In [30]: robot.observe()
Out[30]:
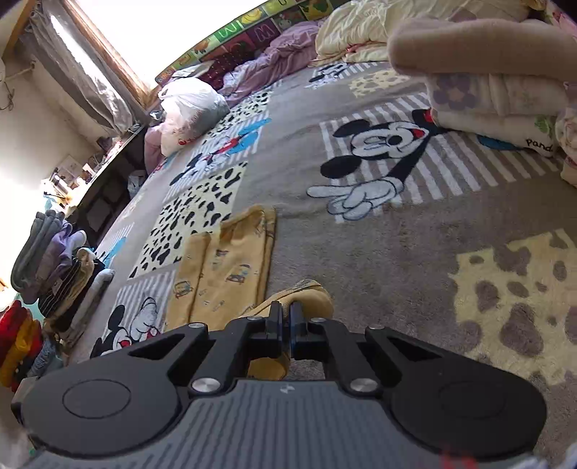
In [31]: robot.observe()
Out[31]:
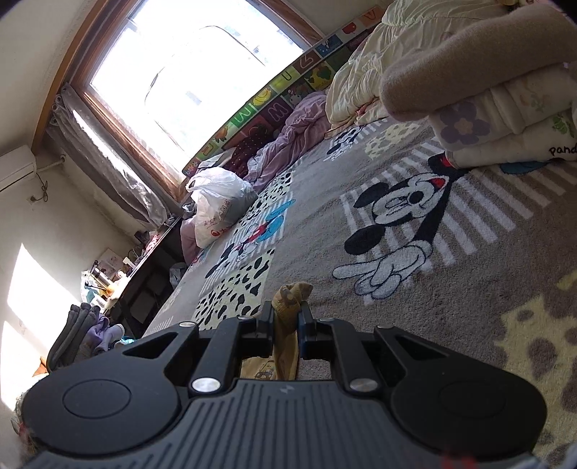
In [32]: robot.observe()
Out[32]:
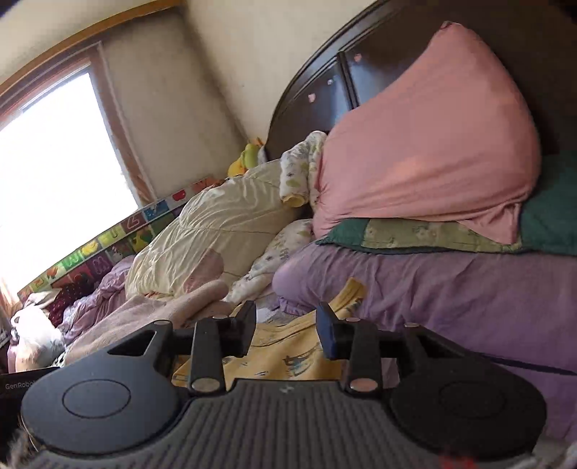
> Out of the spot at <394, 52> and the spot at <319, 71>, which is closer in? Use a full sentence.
Between the spot at <394, 52> and the spot at <319, 71>, the one more in the foreground is the spot at <394, 52>.
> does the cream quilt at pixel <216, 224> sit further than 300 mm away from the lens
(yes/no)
Yes
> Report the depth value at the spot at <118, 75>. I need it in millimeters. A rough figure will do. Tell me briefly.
The scene depth at the spot at <118, 75> is 1309 mm.
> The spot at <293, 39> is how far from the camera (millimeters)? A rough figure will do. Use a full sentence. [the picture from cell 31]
The distance between the lens and the spot at <293, 39> is 1331 mm.
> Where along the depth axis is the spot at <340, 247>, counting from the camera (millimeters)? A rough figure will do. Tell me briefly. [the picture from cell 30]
The scene depth at the spot at <340, 247> is 284 mm.
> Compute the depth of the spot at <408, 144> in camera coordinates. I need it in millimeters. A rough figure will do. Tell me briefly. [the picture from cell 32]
The spot at <408, 144> is at a depth of 317 mm.
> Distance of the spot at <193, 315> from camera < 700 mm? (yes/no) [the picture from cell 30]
Yes
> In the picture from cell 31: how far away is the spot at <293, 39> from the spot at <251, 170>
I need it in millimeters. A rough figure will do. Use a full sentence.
The straight-line distance between the spot at <251, 170> and the spot at <293, 39> is 941 mm.
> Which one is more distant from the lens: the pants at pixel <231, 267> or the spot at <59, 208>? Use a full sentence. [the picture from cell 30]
Checking the pants at pixel <231, 267> against the spot at <59, 208>, the farther from the camera turns out to be the spot at <59, 208>.
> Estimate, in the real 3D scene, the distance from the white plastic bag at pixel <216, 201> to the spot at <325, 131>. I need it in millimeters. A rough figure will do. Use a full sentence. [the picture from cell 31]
A string stretched from the white plastic bag at pixel <216, 201> to the spot at <325, 131> would measure 567 mm.
